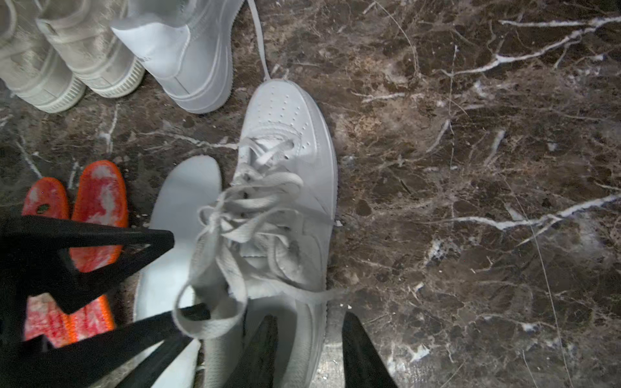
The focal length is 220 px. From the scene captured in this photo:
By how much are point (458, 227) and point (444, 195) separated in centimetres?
3.2

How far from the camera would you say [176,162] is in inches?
11.14

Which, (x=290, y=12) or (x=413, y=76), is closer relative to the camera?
(x=413, y=76)

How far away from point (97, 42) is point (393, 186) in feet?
1.254

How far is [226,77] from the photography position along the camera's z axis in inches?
10.79

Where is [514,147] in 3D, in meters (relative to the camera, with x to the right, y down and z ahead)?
(0.213, -0.050, 0.223)

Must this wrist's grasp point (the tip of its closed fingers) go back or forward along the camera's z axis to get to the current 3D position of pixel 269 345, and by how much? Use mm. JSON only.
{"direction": "back", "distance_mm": 17}

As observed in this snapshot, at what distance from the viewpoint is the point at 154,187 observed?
28.1 centimetres

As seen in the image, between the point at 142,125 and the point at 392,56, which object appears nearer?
the point at 392,56

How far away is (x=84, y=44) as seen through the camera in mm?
254

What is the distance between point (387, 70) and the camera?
0.857 ft

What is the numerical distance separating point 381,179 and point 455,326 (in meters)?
0.146

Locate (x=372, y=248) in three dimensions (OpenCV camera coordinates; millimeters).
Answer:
(68, 48, 226)

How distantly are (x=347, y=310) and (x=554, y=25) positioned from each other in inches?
14.49

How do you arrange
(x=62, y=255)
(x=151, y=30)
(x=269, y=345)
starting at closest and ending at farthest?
(x=269, y=345) < (x=62, y=255) < (x=151, y=30)

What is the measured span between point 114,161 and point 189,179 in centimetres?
13.1

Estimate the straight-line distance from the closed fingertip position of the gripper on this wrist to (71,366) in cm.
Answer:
9.1

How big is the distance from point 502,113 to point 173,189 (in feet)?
1.235

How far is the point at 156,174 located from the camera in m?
0.284

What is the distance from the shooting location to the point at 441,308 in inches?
8.12

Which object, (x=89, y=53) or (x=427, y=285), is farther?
(x=89, y=53)

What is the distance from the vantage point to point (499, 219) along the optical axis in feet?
0.698

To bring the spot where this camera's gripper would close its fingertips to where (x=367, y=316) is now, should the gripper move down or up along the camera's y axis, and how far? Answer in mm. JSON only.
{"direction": "down", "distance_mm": 57}

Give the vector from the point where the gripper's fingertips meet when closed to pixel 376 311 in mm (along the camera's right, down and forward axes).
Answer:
(67, 52, 119)

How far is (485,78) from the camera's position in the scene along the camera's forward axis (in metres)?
0.241

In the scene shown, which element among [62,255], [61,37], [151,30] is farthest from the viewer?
[61,37]

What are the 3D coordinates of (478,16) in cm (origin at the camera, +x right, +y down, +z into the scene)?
(20.3, -20.2, 25.7)
